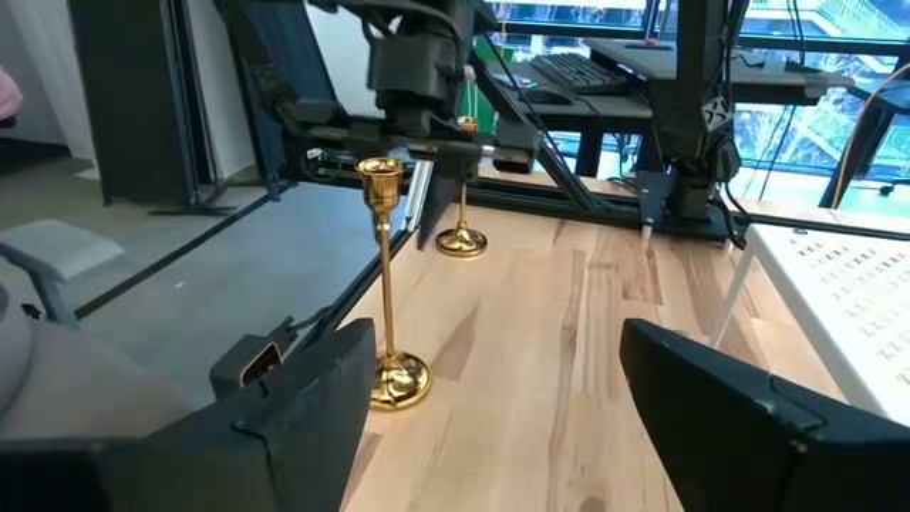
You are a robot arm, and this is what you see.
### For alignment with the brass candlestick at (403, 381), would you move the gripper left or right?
left

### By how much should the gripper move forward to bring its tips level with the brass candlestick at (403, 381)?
225 mm

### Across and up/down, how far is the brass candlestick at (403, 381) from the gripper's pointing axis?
left 61 mm and down 175 mm

